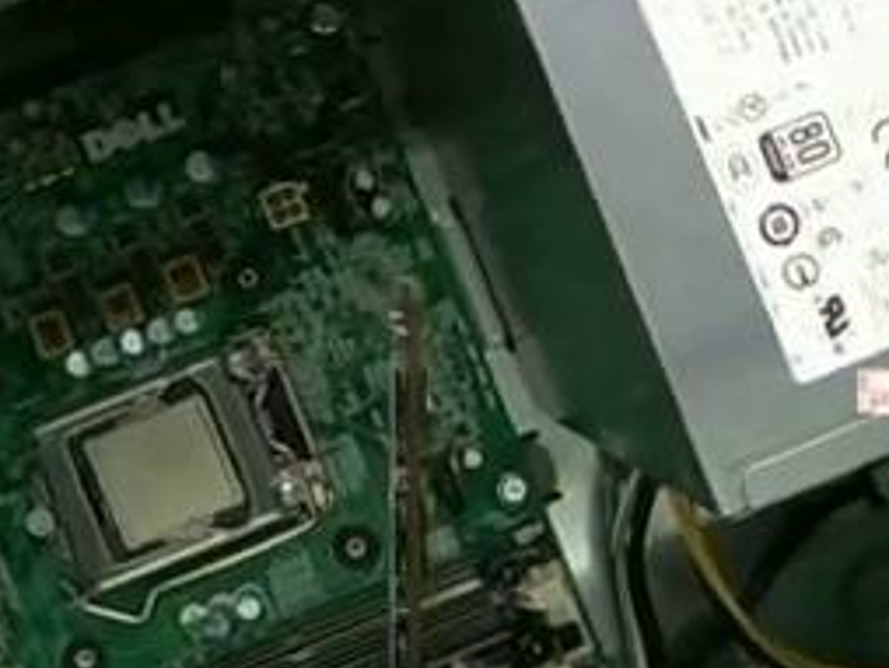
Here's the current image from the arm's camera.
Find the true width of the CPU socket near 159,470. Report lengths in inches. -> Somewhere near 2.2 in.
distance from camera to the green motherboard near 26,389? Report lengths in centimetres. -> Approximately 35.6 cm.
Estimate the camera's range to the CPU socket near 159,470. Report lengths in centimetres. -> Close to 35.3 cm.
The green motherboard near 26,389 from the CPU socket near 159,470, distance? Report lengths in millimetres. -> Just about 40 mm.
